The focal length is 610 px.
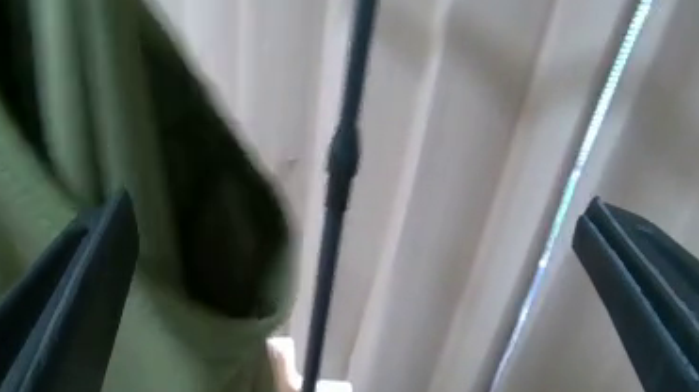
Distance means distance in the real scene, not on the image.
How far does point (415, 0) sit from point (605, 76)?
0.21 meters

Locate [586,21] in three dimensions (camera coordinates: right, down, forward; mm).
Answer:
(216, -158, 584)

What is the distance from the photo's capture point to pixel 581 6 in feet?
1.91

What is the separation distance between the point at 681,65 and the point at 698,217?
14.6 cm

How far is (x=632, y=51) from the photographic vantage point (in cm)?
57.2

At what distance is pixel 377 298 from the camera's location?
0.90 metres

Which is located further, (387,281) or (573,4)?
(387,281)

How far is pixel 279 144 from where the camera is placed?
0.98m

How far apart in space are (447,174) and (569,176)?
0.14 metres

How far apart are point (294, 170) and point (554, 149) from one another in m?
0.45

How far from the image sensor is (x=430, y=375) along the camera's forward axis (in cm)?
94.0

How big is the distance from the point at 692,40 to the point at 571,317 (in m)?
0.33

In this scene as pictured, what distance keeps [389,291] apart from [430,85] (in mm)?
311

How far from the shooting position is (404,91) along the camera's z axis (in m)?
0.73

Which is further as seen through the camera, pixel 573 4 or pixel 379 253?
pixel 379 253

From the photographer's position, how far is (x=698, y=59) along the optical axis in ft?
1.78

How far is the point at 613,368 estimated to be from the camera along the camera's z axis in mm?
724

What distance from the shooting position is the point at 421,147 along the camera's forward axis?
2.424 ft

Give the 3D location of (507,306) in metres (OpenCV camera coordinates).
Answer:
(0.201, 0.141, 0.778)

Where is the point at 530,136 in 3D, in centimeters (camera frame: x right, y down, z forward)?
(19.1, -6.2, 66.6)

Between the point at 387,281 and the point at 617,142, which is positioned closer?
the point at 617,142
